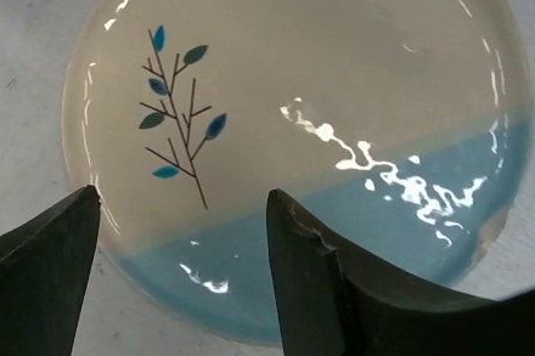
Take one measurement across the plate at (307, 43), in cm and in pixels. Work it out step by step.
Physical span ≈ 21.9 cm
Opposite edges: (74, 182), (516, 30)
Span in the image = √((516 − 74)² + (182 − 30)²) = 467 px
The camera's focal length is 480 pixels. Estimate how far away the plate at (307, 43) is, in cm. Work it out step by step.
Depth = focal length × physical span / span in the image = 480 × 21.9 / 467 = 22.5 cm
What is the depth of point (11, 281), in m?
0.083
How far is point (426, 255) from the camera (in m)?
0.199
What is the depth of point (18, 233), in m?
0.103
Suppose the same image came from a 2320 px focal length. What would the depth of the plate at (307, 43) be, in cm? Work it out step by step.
Depth = focal length × physical span / span in the image = 2320 × 21.9 / 467 = 108.8 cm
